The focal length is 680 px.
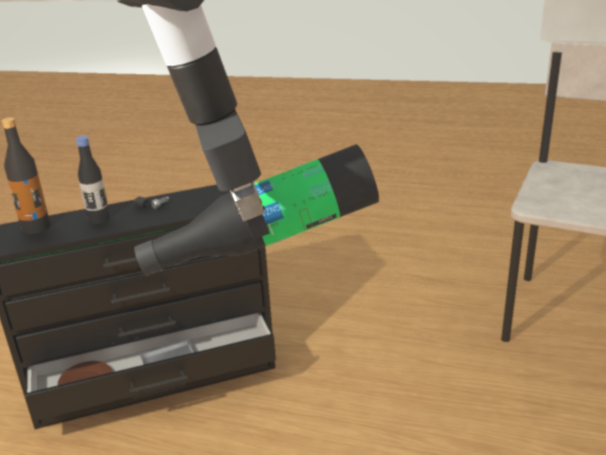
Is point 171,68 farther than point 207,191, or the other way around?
point 207,191

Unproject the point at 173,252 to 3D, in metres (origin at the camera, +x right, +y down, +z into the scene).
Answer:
(-0.120, 0.023, 0.630)

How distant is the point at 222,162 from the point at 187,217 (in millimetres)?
1287

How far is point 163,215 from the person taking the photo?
182.0cm

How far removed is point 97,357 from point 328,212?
1528mm

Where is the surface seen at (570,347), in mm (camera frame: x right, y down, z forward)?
(829, 372, 2154)

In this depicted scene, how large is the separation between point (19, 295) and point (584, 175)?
5.573 feet

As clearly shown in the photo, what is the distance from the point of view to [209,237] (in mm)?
625

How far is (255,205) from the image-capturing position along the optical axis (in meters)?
0.58

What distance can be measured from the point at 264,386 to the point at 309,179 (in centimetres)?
152.1

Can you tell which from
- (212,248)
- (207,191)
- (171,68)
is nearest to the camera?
(171,68)

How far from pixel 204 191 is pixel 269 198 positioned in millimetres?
1343

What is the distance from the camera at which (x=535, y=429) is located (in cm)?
185.9

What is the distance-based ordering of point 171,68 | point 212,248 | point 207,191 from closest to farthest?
point 171,68, point 212,248, point 207,191

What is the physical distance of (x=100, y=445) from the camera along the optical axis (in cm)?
186.1

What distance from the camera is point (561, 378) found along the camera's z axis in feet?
6.66

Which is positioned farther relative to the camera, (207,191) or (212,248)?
(207,191)

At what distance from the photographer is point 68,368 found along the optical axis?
6.410ft

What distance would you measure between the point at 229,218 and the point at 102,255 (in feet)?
3.99

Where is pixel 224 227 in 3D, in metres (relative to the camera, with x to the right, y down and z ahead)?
(-0.071, 0.000, 0.620)

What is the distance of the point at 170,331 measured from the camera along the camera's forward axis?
1.93 metres

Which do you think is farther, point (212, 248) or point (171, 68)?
point (212, 248)

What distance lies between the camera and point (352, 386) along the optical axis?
203.5 centimetres
